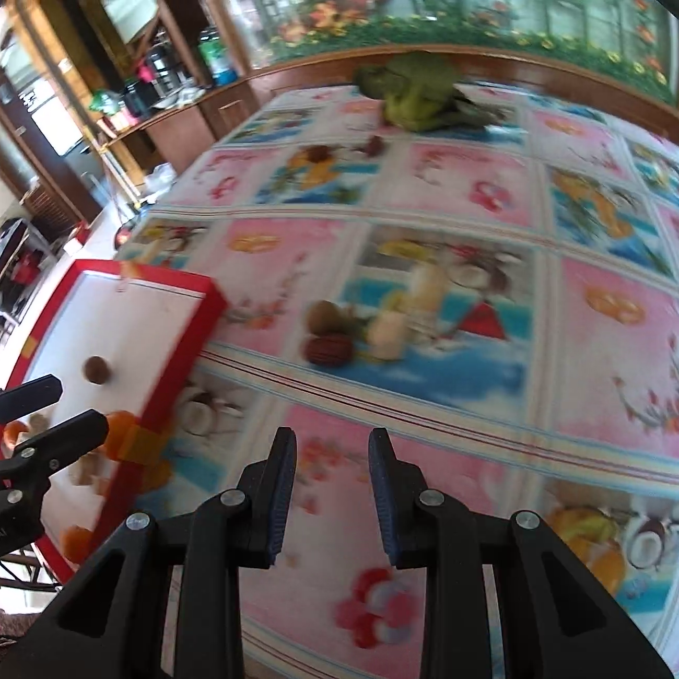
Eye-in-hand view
How long do you think the red fruit located at 330,349 is? Report lengths in cm. Answer in a sentence.
That's around 2.9 cm.

How far back from the lens is the tray? Report lengths in cm. Tell me briefly.
21.4 cm or so.

Give me the width of the red fruit located at 330,349, please. Report lengths in cm. Tell me briefly.
Somewhere near 1.9 cm.

Distance between the tray located at 210,314 and the brown fruit located at 324,316 please
Report lengths in cm. Answer in a sentence.
It's about 8.7 cm.

What is the depth value of the brown fruit located at 324,316? Report lengths in cm. Answer in a sentence.
It's about 18.2 cm away.

